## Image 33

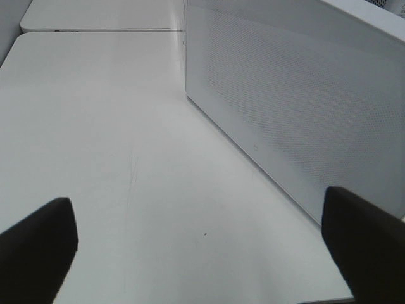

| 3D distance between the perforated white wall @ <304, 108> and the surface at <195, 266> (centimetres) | 22.2 |
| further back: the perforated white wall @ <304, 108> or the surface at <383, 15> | perforated white wall @ <304, 108> |
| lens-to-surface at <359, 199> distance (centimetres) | 10.6 |
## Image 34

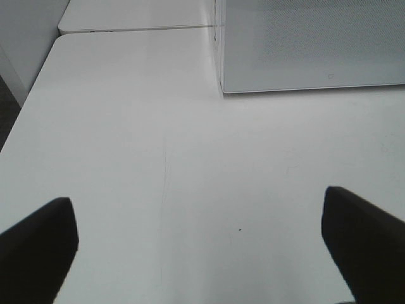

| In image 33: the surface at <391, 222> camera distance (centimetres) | 9.0 |
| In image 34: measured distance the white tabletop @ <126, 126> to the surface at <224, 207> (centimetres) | 20.8 |
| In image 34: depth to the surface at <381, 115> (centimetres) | 48.8 |
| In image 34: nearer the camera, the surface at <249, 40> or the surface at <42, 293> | surface at <42, 293> |
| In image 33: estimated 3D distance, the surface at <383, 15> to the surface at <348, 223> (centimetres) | 20.9 |
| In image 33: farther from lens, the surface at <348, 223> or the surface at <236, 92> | surface at <236, 92> |
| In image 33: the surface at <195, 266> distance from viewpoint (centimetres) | 37.3 |
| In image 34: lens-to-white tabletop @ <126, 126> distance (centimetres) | 49.7 |
